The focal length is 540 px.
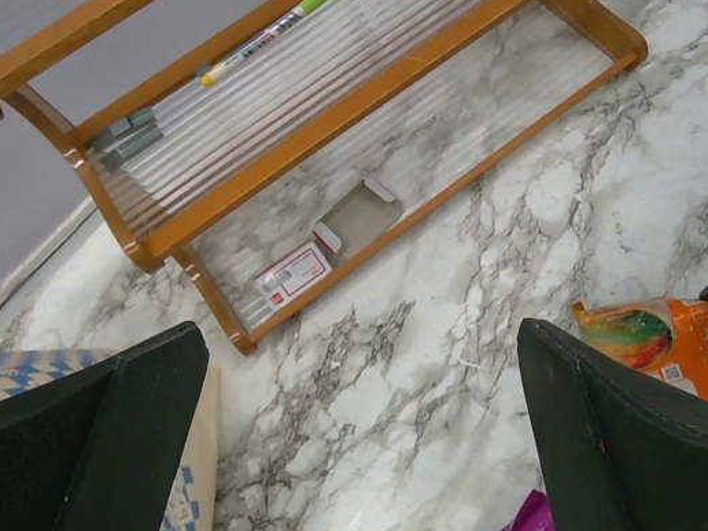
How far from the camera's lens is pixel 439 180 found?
0.537 meters

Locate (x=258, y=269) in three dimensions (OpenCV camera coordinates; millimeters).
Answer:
(-94, 4, 539)

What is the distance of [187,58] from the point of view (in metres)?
0.435

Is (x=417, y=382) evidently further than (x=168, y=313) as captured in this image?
No

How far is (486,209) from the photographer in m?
0.517

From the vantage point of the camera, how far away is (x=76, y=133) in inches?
16.20

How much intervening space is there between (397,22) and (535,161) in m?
0.223

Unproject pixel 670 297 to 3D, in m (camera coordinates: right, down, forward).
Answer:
(0.279, 0.028, 0.455)

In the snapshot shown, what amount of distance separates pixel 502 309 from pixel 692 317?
0.506 feet

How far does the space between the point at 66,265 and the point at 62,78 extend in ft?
0.727

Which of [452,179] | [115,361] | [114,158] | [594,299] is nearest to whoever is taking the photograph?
[115,361]

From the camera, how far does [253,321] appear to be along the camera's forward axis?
0.514m

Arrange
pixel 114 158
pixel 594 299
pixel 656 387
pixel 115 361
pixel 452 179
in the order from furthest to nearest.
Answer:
pixel 452 179
pixel 594 299
pixel 114 158
pixel 115 361
pixel 656 387

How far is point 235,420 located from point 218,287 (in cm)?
13.0

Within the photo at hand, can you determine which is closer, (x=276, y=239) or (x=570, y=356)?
(x=570, y=356)

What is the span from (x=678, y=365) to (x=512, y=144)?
0.796 feet

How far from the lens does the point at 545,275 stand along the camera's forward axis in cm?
48.3

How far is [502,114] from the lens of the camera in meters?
0.551

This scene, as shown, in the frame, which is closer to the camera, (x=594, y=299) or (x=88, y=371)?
(x=88, y=371)

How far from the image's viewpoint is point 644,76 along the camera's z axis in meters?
0.535

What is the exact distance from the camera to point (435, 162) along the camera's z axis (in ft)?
1.787

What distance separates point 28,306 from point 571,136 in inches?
23.06

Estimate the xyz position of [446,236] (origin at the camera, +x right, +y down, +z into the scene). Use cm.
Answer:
(9.0, -2.8, 51.5)
